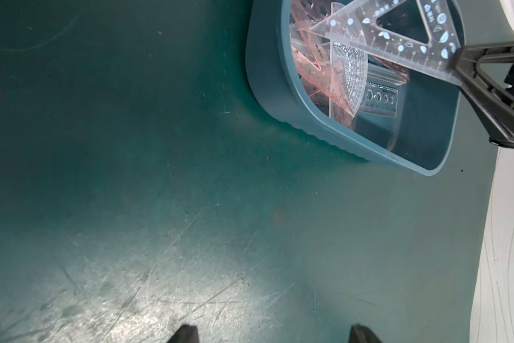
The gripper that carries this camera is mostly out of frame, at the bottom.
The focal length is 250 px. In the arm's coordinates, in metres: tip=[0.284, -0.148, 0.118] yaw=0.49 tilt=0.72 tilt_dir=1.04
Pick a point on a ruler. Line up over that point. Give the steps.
Ruler: pixel (425, 58)
Spot straight below the gripper: (184, 259)
Gap right in the image ≈ 0.147 m
Gap up in the image ≈ 0.133 m
Image right, in the arm's axes = (cos(yaw), sin(yaw)) = (cos(0.49), sin(0.49)) = (0.882, 0.471)
Image up, in the arm's axes = (-sin(yaw), cos(yaw)) = (-0.471, 0.882)
Move = gap right * image right + gap up * image up = 0.147 * (0.882, 0.471) + 0.133 * (-0.471, 0.882) = (0.067, 0.187) m
Target = tip + move = (0.284, -0.148) + (0.067, 0.187) = (0.351, 0.039) m
Distance to move = sqrt(0.067^2 + 0.187^2) = 0.199 m
Lined up already (within 0.02 m)? 0.199 >= 0.02, so no
